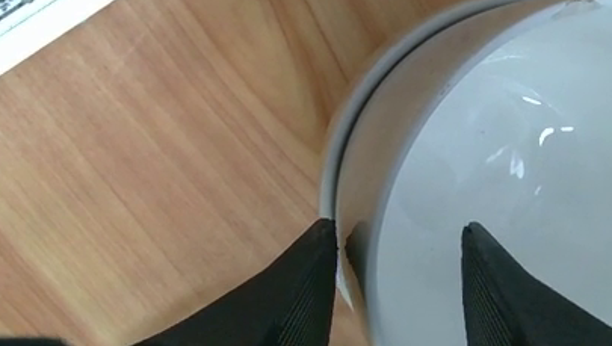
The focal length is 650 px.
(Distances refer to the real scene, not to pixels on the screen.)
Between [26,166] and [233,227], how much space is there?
68 millimetres

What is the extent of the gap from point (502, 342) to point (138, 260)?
0.171 meters

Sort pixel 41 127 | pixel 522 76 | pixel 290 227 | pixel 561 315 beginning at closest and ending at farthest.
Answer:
pixel 561 315 < pixel 522 76 < pixel 41 127 < pixel 290 227

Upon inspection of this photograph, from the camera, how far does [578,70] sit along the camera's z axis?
16.2 centimetres

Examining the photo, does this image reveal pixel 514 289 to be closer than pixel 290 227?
Yes

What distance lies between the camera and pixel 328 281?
5.10 inches

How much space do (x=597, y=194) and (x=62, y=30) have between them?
16.8cm

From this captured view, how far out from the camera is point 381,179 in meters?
0.137

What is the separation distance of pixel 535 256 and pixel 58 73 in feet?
0.511

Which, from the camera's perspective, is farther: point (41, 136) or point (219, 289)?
point (219, 289)

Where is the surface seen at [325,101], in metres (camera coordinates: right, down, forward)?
(0.007, -0.025, 0.227)

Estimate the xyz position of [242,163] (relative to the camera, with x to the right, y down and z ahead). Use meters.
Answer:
(-0.021, -0.003, 0.230)

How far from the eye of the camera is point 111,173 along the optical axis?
0.225m

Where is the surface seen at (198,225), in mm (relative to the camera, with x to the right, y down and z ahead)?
(-36, 18, 235)

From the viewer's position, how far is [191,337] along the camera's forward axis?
0.084 m

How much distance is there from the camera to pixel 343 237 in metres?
0.155

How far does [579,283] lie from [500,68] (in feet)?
0.214

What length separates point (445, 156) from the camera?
7.11 inches

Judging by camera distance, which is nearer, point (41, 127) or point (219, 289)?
point (41, 127)

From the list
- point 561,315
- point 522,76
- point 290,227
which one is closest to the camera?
point 561,315

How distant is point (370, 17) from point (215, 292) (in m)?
0.112

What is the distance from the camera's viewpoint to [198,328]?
0.087m

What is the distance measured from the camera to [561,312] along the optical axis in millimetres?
88
